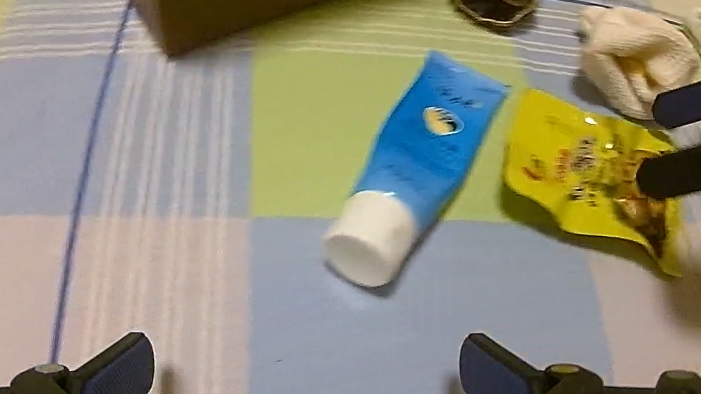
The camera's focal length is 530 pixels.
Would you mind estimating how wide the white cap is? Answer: Something like 0.028 m.
